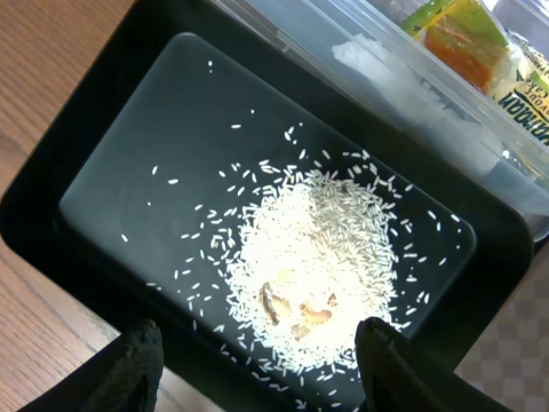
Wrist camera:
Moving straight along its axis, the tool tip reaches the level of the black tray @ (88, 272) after 13.4 cm.
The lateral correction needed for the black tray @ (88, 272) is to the left.
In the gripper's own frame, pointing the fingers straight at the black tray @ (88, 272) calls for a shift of 11.2 cm to the left and 7.8 cm down.
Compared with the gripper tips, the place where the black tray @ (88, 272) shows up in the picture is higher.
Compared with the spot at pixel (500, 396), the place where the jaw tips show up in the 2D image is higher.
